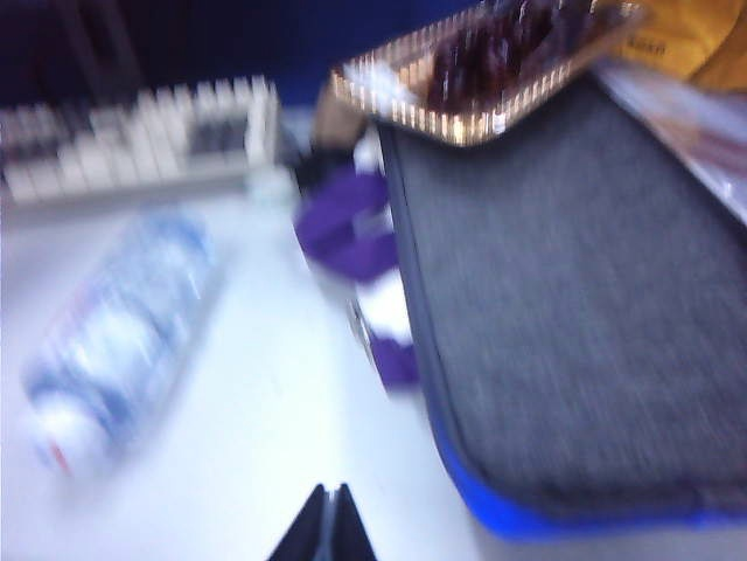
For alignment with the bottle at (102, 373), is a left correction of the hand required?
yes
What is the forward (approach-axis) distance from the jaw tips to the bottle at (102, 373)? Round it. Write numbers in words.
six inches
